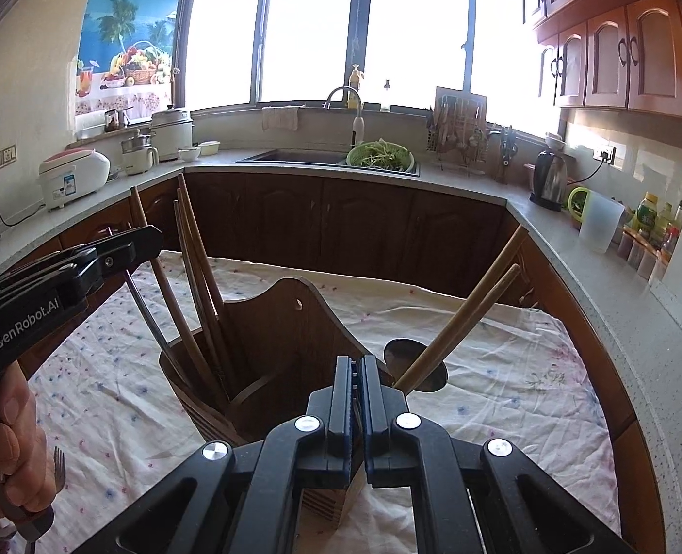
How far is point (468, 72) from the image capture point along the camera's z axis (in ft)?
4.341

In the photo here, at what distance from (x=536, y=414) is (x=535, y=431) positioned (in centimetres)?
2.6

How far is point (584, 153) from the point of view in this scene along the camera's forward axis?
1.110m

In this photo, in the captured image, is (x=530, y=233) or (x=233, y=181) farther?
(x=233, y=181)

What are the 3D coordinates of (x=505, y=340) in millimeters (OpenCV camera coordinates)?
(242, 92, 387)

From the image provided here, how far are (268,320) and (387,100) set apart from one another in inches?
65.08

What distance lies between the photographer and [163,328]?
381 millimetres

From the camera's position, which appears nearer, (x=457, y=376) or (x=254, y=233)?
(x=457, y=376)

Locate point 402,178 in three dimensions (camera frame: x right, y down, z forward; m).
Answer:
(0.227, -0.370, 1.060)

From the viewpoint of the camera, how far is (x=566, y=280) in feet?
1.654

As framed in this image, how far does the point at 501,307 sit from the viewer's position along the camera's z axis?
427mm

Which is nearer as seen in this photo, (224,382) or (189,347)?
(189,347)

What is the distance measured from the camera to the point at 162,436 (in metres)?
0.238

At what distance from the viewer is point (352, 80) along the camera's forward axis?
1.387m

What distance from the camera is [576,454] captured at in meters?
0.214

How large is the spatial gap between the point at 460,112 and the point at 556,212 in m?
0.647

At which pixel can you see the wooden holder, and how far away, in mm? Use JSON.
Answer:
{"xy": [292, 342], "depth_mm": 185}

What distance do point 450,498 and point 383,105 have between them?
175.2 centimetres
